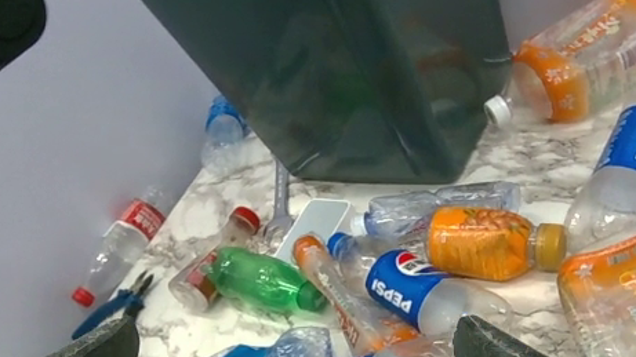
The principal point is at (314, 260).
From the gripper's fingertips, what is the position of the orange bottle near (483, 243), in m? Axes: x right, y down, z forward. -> (0.154, -0.035, 0.326)
